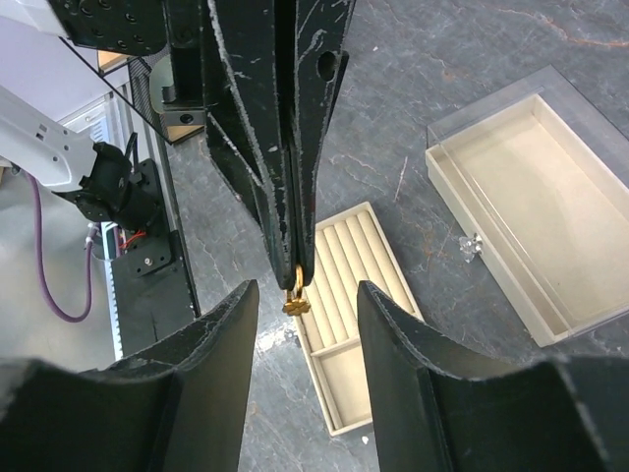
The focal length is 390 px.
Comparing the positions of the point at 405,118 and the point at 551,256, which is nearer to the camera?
the point at 551,256

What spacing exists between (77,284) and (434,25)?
67.3 centimetres

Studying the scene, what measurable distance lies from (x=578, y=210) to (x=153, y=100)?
0.617 metres

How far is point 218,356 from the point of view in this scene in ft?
0.283

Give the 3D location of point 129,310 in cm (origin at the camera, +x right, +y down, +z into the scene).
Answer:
(-26.0, 10.4, 54.1)

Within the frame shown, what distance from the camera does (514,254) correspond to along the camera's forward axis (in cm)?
37.9

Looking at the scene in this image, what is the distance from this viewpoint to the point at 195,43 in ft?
0.461

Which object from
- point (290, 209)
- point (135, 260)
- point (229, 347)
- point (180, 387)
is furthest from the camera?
point (135, 260)

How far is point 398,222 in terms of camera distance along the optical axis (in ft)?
1.562

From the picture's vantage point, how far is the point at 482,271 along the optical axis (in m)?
0.427

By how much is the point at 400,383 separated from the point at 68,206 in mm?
735

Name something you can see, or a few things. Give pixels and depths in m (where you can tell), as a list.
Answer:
- flower ornament (296, 302): 0.146 m
- beige slotted tray (366, 258): 0.456 m
- clear lid (520, 210)

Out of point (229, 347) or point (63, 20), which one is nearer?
point (229, 347)

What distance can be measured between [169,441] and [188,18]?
13.1 cm

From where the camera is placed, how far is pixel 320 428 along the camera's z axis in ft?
1.367

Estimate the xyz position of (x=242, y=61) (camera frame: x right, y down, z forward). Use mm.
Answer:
(-23, -56, 122)

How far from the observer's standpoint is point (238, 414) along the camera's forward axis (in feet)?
0.354

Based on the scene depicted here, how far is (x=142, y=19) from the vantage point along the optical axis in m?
0.206
